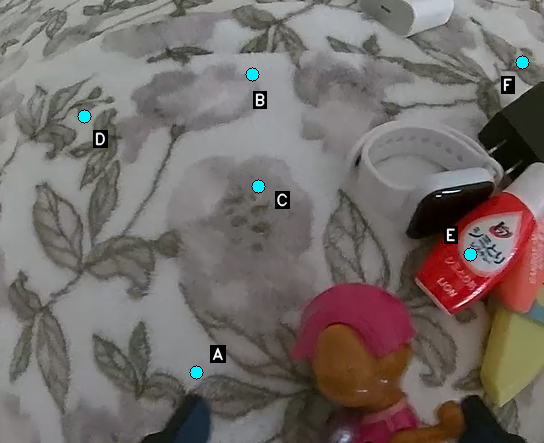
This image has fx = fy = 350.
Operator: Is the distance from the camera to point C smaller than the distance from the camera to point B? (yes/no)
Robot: yes
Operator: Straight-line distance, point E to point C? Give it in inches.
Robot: ~3.5 in
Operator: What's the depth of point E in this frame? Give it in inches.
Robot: ~4.4 in
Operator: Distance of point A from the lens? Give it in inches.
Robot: ~4.8 in
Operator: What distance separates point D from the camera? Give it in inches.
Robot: ~6.7 in
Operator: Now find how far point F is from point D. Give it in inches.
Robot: ~10.4 in
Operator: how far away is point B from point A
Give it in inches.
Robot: ~5.6 in
